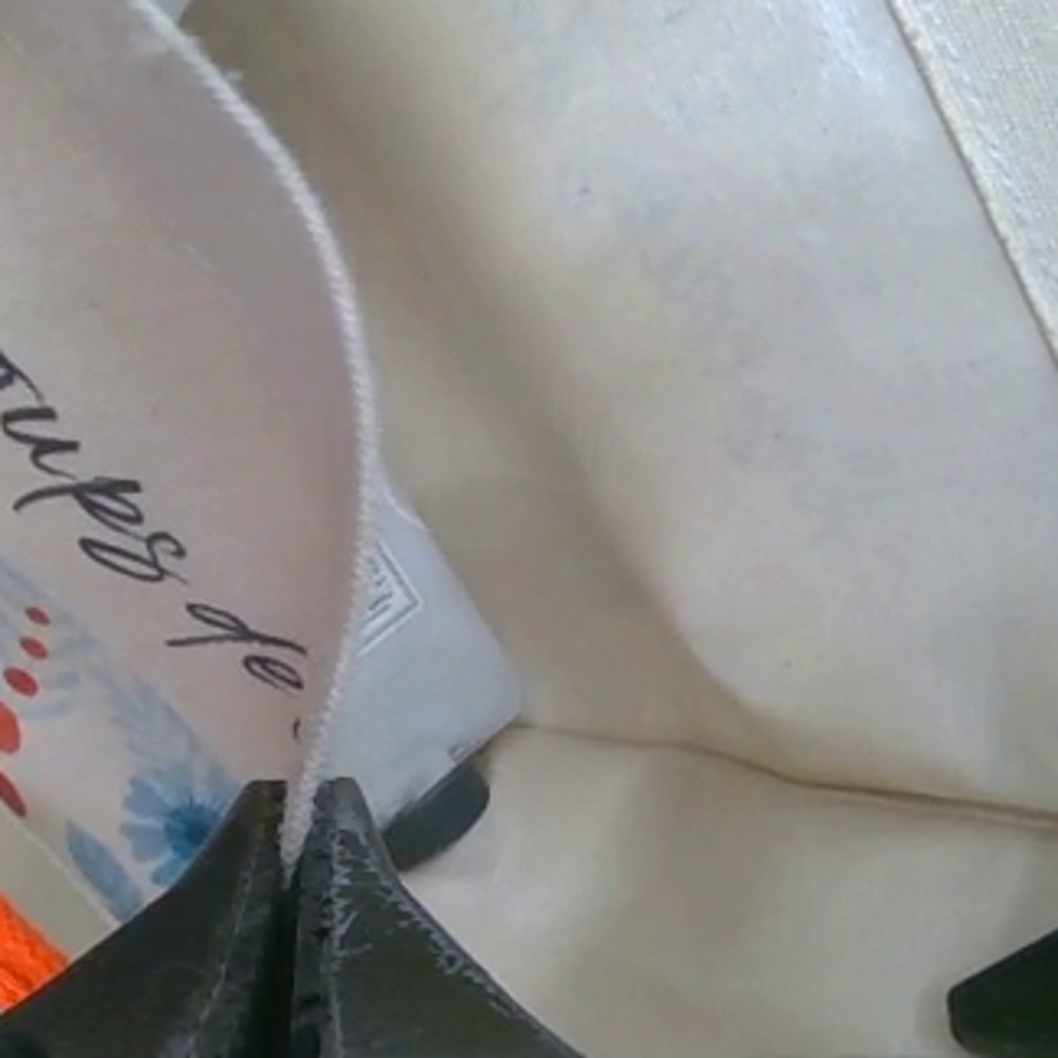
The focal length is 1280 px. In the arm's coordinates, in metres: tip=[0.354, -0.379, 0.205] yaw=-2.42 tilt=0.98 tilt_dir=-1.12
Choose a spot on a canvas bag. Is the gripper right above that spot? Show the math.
Canvas bag: pixel (853, 422)
Spot straight below the gripper: (60, 758)
Gap right in the image ~ 0.108 m
Gap up in the image ~ 0.061 m
Image right, in the arm's axes = (cos(yaw), sin(yaw)) = (cos(-2.42), sin(-2.42)) = (-0.751, -0.661)
Image up, in the arm's axes = (-sin(yaw), cos(yaw)) = (0.661, -0.751)
Move = gap right * image right + gap up * image up = 0.108 * (-0.751, -0.661) + 0.061 * (0.661, -0.751) = (-0.041, -0.117) m
Target = tip + move = (0.354, -0.379) + (-0.041, -0.117) = (0.313, -0.496) m
Distance to move = sqrt((-0.041)**2 + (-0.117)**2) = 0.124 m
Lined up (within 0.02 m)? 0.124 >= 0.02, so no
